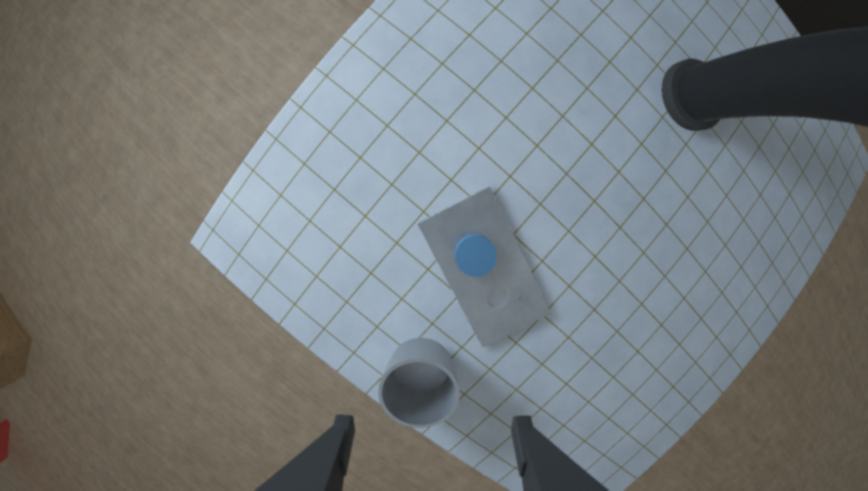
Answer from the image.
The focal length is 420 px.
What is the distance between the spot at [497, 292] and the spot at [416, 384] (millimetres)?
Approx. 152 millimetres.
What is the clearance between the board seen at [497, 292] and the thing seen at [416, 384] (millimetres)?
Approx. 38 millimetres.
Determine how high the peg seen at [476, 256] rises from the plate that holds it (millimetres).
Approx. 15 millimetres.
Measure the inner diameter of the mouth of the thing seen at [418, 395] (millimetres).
Approx. 78 millimetres.
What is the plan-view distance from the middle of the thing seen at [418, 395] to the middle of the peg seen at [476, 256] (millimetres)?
Approx. 152 millimetres.
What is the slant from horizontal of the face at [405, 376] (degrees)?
Approx. 1 deg.
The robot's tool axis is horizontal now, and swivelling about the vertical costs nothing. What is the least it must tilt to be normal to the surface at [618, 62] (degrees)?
Approx. 90 deg.
